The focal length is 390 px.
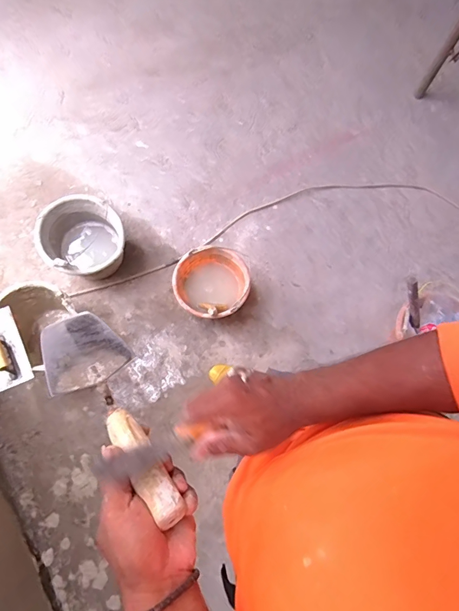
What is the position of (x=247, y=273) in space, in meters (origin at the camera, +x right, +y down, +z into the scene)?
(0.059, -0.106, 1.299)

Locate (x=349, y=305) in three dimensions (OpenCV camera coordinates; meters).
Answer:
(0.439, -0.001, 1.414)

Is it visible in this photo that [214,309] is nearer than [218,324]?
Yes

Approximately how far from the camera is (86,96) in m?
1.637

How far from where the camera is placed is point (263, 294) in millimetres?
1407

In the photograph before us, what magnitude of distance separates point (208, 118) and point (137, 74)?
1.266ft

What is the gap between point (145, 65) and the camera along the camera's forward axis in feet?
5.590

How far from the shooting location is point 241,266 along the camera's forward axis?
4.287 feet

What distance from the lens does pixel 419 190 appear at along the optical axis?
1558mm

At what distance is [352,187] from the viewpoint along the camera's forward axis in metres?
1.555

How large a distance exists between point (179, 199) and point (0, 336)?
789 millimetres

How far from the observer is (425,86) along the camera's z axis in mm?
1632

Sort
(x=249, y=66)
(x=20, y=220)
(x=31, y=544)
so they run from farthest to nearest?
(x=249, y=66)
(x=20, y=220)
(x=31, y=544)

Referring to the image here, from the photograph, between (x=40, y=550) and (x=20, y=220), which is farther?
(x=20, y=220)

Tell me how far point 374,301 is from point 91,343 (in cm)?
119.2

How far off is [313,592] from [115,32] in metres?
2.143

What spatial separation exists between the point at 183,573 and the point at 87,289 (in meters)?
1.214

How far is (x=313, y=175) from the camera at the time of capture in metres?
1.554

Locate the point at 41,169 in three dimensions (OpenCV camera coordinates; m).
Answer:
(-0.745, -0.539, 1.538)

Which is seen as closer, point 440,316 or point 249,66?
point 440,316

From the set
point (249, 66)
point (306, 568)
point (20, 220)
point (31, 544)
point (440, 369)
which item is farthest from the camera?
point (249, 66)

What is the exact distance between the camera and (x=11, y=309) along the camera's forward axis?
48.32 inches

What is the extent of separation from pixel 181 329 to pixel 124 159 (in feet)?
2.437
